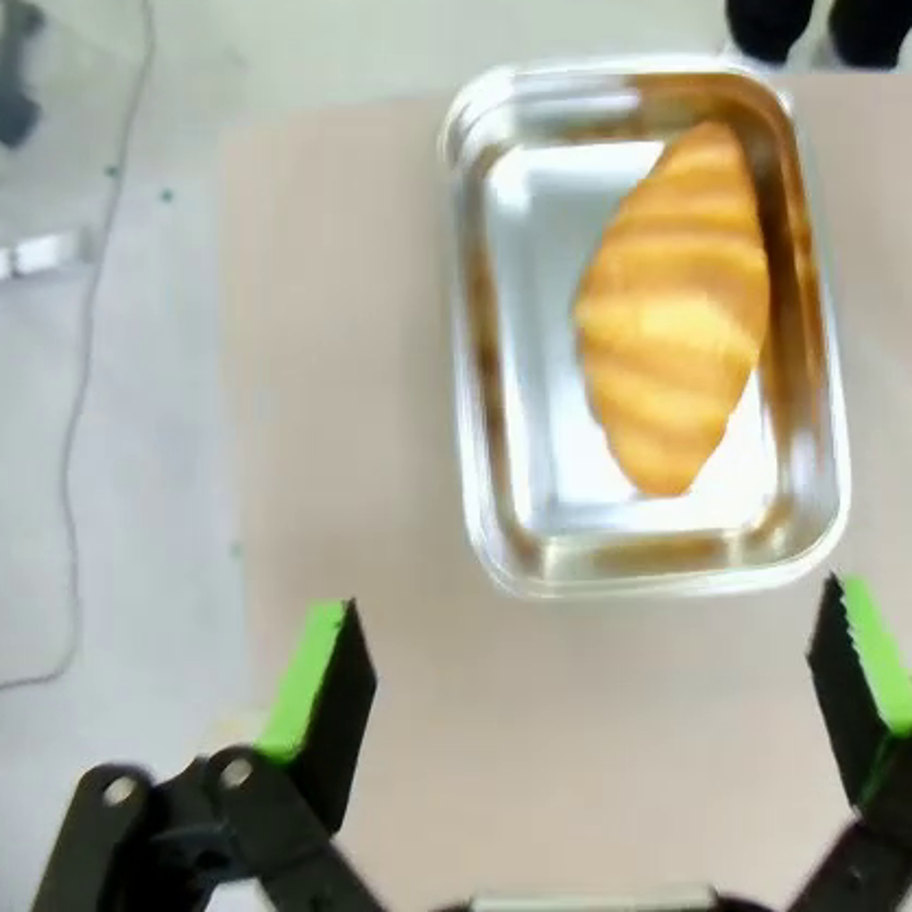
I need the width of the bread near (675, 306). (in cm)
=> 7.0 centimetres.
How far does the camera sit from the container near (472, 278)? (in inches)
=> 10.8 inches.
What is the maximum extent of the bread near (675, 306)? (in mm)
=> 135 millimetres.
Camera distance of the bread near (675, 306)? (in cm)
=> 26.3 centimetres.
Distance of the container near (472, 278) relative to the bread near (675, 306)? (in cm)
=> 7.1 centimetres.
